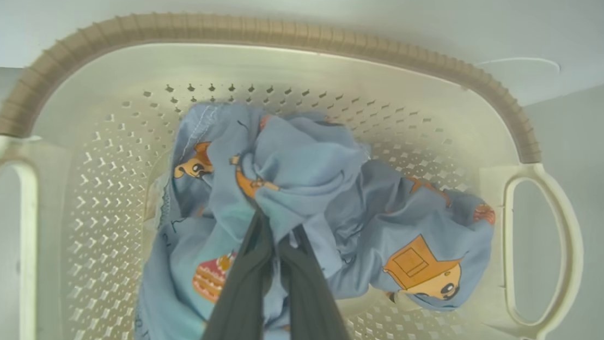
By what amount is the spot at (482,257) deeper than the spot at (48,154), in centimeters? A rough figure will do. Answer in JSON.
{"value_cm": 5}
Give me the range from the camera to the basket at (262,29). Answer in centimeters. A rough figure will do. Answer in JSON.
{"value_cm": 13}
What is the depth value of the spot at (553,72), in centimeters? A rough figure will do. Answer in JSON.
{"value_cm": 21}
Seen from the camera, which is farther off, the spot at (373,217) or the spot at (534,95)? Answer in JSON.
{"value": "spot at (534,95)"}
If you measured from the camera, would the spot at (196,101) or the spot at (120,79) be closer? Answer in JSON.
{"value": "spot at (120,79)"}
